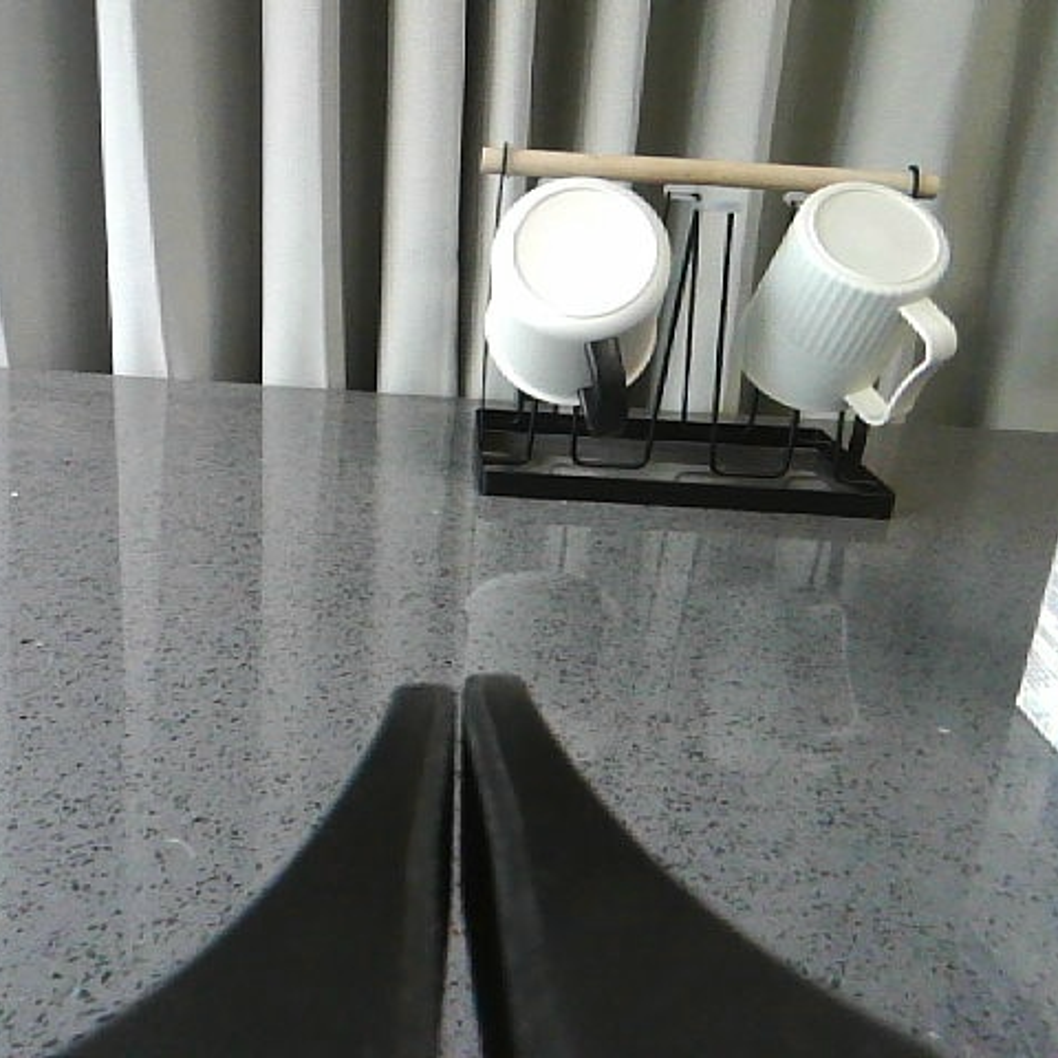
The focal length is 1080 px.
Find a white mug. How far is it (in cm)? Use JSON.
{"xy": [858, 265], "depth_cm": 52.6}
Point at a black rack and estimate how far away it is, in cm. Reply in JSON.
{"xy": [534, 450], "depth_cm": 65.1}
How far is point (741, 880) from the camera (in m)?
0.30
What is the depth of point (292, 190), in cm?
72.6
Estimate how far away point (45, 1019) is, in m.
0.24
